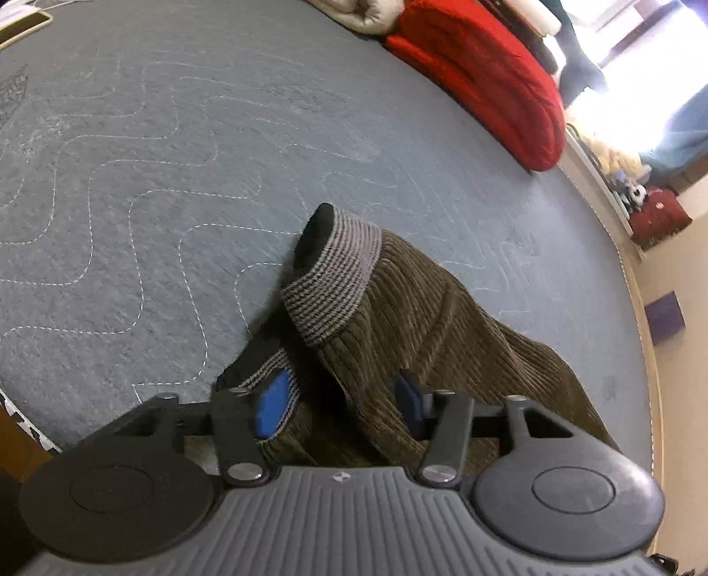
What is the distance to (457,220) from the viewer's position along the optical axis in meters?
0.393

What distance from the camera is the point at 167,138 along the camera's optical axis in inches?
8.72

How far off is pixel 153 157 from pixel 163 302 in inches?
4.88

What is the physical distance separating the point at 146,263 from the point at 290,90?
282mm

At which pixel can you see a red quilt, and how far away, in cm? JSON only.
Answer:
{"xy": [486, 75], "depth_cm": 59.0}

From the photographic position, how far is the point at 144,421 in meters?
0.077

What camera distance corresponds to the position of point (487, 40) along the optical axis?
1.711ft

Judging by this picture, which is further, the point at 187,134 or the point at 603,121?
the point at 603,121

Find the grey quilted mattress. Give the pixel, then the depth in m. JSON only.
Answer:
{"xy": [176, 155], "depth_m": 0.220}

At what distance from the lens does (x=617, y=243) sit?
3.913 ft

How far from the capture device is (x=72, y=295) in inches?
5.68

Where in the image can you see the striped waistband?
[332, 283]

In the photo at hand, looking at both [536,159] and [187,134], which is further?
[536,159]

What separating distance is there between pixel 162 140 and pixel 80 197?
0.087 meters

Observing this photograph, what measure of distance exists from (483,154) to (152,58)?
1.965ft

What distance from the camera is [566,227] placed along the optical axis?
2.362ft

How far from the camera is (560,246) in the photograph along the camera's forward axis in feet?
2.030

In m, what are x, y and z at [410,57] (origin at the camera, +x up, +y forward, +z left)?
(0.576, 0.627, -0.156)

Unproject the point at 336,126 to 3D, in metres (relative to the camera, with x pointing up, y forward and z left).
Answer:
(0.198, 0.346, 0.010)

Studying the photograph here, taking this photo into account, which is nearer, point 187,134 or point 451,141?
point 187,134

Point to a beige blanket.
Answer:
(363, 11)
